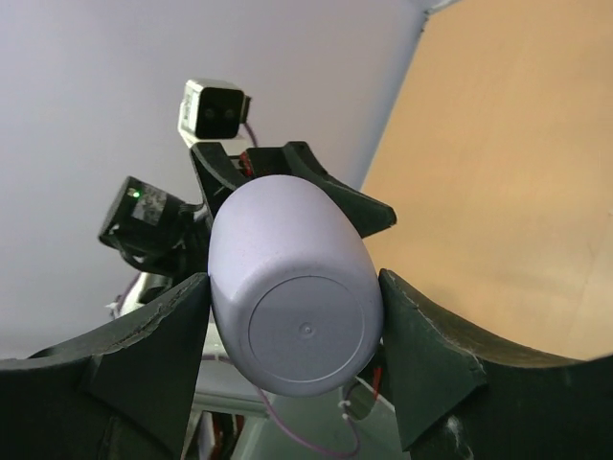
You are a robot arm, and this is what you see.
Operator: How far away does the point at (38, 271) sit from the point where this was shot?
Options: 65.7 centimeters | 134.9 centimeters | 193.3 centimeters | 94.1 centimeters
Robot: 65.7 centimeters
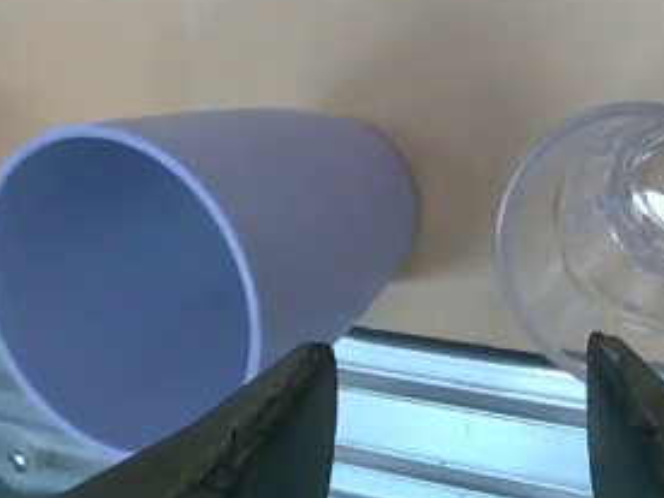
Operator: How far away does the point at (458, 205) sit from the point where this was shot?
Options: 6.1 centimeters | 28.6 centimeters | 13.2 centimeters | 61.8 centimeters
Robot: 28.6 centimeters
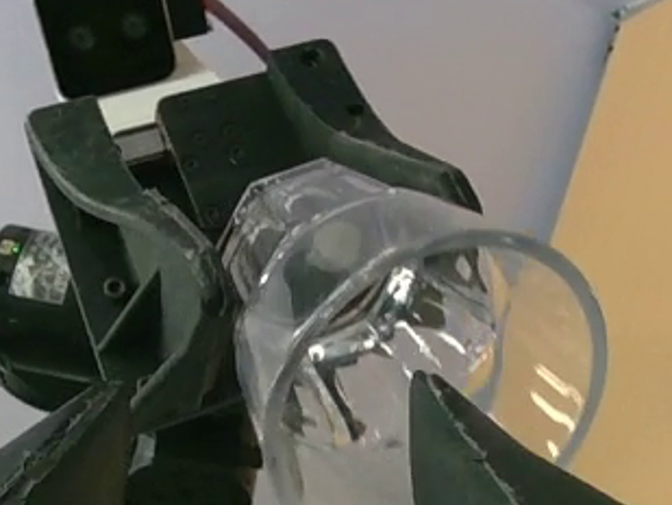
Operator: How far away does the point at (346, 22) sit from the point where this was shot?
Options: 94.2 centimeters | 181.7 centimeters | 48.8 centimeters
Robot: 94.2 centimeters
